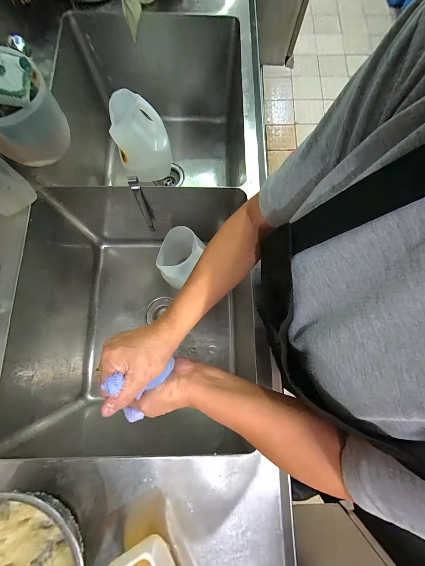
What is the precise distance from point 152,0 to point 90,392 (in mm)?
1072

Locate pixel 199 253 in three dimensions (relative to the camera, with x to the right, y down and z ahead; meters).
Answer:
(-0.030, -0.067, 0.505)

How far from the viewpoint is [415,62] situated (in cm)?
13.9

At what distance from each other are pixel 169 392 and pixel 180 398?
1.6 cm

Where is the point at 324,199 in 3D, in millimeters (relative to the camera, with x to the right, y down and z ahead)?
(100, -75, 200)

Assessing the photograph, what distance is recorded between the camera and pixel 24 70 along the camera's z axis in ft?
1.18

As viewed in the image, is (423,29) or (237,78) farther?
(237,78)

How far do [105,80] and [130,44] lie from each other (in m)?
0.15

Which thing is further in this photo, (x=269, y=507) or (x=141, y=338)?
(x=269, y=507)

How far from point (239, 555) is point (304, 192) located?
1.786 ft

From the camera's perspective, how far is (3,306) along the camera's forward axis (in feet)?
1.46

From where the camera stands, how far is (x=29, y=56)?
49.6 centimetres

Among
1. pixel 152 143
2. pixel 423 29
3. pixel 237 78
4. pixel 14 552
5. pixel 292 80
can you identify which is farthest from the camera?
pixel 292 80

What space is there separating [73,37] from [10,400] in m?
0.93

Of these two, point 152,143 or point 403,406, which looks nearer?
point 403,406

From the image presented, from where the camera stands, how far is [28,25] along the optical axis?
502mm

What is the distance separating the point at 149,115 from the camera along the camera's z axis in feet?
2.08

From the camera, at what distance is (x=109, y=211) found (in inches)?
22.86

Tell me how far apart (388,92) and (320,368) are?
0.21 metres

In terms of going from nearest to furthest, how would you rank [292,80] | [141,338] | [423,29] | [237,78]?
[423,29] → [141,338] → [237,78] → [292,80]

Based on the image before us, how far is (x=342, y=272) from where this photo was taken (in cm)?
18.5

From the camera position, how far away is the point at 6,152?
435 mm

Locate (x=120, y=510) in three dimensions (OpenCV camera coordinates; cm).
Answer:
(-15.0, 37.3, 36.6)
